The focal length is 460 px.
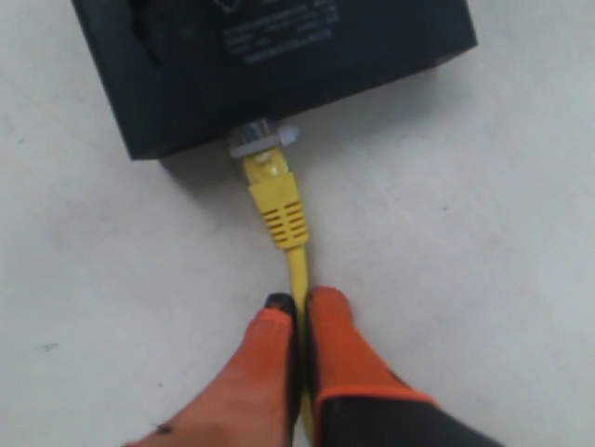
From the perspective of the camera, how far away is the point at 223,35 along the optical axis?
97mm

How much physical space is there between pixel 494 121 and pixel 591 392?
0.088 metres

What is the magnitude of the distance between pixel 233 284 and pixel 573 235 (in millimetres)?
99

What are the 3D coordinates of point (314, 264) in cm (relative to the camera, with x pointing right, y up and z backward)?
(0.5, -1.7, -13.1)

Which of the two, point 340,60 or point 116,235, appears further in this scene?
point 116,235

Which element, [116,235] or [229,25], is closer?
[229,25]

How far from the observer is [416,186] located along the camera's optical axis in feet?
0.427

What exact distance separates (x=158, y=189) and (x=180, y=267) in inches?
0.89

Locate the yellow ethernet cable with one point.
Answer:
(297, 270)

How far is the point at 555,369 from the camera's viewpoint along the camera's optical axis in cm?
13.8

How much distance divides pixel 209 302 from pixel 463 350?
0.076 meters

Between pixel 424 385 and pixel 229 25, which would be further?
pixel 424 385

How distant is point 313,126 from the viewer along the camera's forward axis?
127 mm

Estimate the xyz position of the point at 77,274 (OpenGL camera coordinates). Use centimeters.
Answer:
(-6.0, -1.9, -12.8)

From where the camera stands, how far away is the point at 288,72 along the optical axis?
99 millimetres

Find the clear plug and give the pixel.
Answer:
(262, 140)

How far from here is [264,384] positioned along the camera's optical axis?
0.247 ft

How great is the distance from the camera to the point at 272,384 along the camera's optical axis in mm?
75

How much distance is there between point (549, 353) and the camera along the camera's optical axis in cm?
13.8
